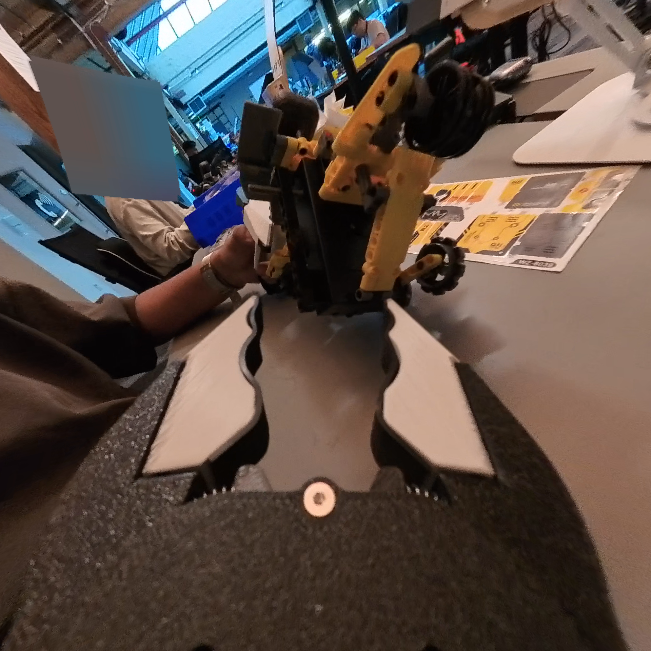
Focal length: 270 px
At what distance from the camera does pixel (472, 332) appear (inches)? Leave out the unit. 7
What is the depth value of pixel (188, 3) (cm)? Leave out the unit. 443
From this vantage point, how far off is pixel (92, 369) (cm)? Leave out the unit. 30
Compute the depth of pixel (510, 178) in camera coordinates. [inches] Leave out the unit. 11
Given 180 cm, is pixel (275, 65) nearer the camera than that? yep
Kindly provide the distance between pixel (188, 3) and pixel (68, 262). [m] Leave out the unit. 4.64
